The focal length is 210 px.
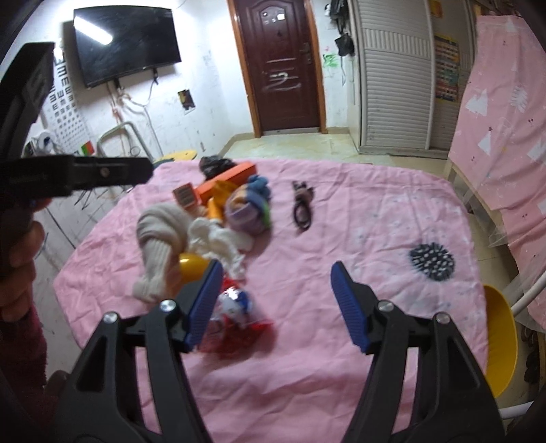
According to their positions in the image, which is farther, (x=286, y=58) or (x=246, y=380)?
(x=286, y=58)

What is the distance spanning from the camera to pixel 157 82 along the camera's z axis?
1139 mm

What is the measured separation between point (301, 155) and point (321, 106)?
2.488 ft

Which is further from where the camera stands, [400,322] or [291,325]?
[291,325]

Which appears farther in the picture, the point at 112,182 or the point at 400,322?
the point at 112,182

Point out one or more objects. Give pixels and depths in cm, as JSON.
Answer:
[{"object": "black spiky ball", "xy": [432, 261], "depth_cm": 16.3}, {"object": "tabletop", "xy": [341, 358], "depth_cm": 12.0}, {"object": "red snack wrapper", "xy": [235, 324], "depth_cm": 13.1}]

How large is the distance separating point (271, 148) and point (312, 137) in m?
0.54

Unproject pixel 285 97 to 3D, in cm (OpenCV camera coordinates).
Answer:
(10.3, -141.9, 225.4)

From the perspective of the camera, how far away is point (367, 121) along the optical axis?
1.68 metres

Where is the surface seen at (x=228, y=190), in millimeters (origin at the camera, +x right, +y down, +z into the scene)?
(-65, -33, 277)

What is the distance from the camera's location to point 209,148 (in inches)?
79.90

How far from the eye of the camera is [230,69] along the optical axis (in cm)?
201.7

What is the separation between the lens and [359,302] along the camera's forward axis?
78mm

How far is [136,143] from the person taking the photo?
1047mm

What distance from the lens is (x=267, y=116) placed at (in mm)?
2445

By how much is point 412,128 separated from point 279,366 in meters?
2.20

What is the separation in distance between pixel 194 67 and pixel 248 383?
2264 mm

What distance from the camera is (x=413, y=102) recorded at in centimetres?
142.8
